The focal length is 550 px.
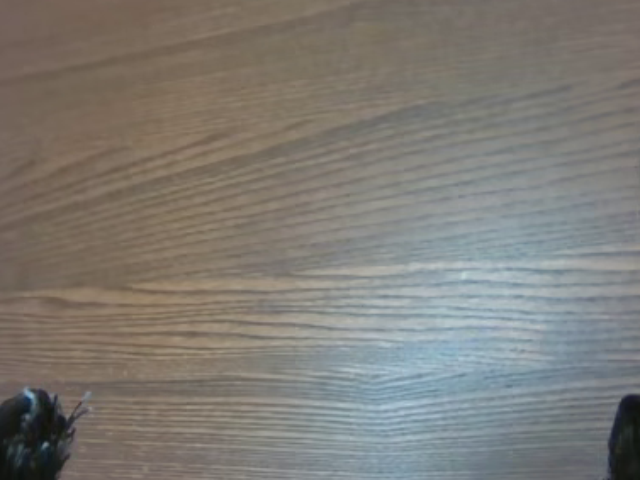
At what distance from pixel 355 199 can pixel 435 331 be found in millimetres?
110

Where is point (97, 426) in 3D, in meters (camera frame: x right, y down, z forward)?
(-0.163, 0.137, 0.415)

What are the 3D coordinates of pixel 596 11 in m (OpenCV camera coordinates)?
(0.200, -0.165, 0.380)

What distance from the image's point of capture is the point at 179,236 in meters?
0.43

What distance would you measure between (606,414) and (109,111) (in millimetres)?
448

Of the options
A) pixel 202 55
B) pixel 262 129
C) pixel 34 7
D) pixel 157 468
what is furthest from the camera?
pixel 34 7

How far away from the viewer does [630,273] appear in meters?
0.33

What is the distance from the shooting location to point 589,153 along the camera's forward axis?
1.175 feet

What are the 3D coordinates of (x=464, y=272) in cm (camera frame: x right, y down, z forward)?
(9.6, 2.1, 36.4)

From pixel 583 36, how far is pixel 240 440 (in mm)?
371

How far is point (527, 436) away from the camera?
32.9cm

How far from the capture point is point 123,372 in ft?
1.38

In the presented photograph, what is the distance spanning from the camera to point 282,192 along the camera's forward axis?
41.8cm

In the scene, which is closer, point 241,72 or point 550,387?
point 550,387

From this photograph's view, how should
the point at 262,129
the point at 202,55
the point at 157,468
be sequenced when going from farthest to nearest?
the point at 202,55, the point at 262,129, the point at 157,468

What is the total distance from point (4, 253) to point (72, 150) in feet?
0.34

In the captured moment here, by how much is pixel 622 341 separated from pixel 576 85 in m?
0.18

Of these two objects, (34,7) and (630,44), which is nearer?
(630,44)

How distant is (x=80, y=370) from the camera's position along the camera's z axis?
1.412ft

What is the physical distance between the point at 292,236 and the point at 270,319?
0.203 ft

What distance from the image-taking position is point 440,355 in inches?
14.00

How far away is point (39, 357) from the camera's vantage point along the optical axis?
1.458 feet

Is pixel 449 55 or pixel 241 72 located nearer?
pixel 449 55
